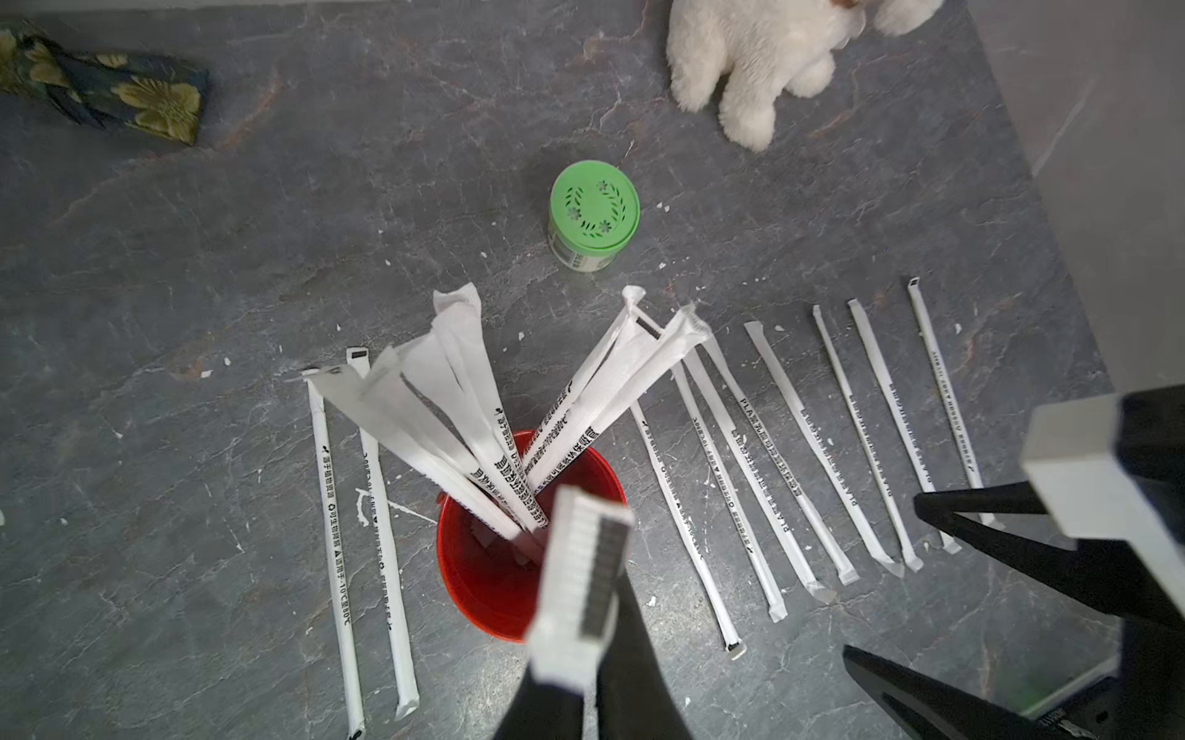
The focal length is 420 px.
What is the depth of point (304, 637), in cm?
27.2
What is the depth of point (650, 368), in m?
0.152
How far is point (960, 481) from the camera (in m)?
0.395
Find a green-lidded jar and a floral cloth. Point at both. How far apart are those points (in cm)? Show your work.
Green-lidded jar: pixel (594, 214), depth ~ 30.8 cm
Floral cloth: pixel (108, 90), depth ~ 27.4 cm
Offset across the image ~ 32.9 cm
Depth offset = 30.8 - 27.4 = 3.4 cm
Distance = sqrt(offset across the image**2 + depth offset**2) = sqrt(32.9**2 + 3.4**2) = 33.1 cm
